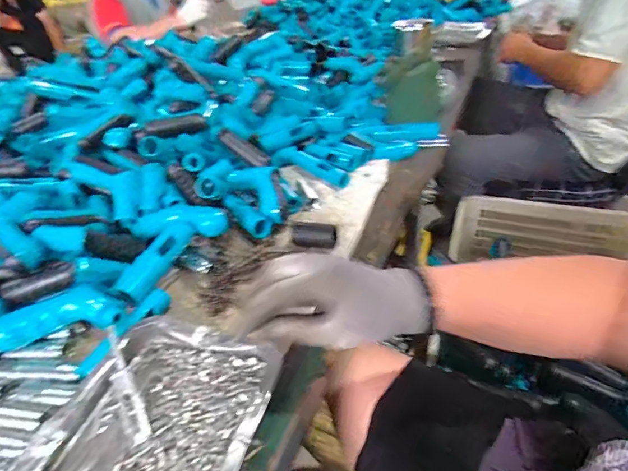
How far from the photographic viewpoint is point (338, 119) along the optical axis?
2.485 feet

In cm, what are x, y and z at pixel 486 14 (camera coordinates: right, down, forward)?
(69.8, -89.0, 152.4)

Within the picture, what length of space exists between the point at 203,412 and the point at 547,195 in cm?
108.9

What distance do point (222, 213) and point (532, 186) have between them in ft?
3.116

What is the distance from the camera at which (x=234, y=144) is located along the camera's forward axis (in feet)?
2.096

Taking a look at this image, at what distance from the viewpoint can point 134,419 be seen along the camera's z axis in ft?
1.160

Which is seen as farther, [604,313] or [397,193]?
[397,193]

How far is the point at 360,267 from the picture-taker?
34.2cm

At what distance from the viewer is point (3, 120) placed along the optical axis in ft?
2.453

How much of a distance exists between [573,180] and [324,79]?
747 mm

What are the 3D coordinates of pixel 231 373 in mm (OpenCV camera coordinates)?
(-82, 138, 377)

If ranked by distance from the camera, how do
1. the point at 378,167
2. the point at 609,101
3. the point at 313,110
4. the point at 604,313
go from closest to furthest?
the point at 604,313, the point at 378,167, the point at 313,110, the point at 609,101

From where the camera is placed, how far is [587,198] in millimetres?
1064

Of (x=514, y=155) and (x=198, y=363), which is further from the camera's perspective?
(x=514, y=155)

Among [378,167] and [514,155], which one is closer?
[378,167]

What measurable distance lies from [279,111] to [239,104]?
8.1cm

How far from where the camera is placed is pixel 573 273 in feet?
1.171

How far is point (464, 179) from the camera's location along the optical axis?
1103mm

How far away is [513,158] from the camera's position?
1060 millimetres

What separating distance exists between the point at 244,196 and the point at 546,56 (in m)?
0.830

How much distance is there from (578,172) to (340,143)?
2.473 feet

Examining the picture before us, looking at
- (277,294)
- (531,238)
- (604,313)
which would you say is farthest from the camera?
(531,238)

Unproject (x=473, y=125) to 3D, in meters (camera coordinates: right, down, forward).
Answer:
(0.467, -0.323, 1.107)
